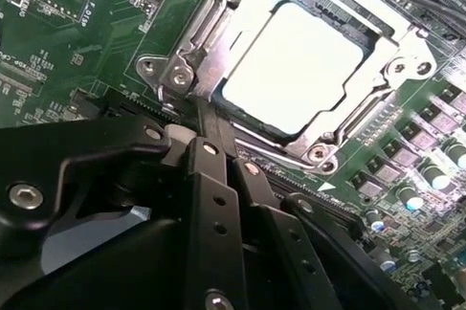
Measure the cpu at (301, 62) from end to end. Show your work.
Actual size ≈ 4.3 cm
Endpoints: (261, 119), (328, 24)
Size in pixels = √((328 - 261)² + (119 - 24)²) = 116 px
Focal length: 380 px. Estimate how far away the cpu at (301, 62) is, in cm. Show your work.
Depth = focal length · actual size / size in pixels = 380 · 4.3 / 116 = 14.1 cm
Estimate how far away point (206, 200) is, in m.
0.09
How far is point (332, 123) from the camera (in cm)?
15.9
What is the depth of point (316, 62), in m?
0.14
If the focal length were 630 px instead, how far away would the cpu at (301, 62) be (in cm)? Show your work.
Depth = focal length · actual size / size in pixels = 630 · 4.3 / 116 = 23.4 cm
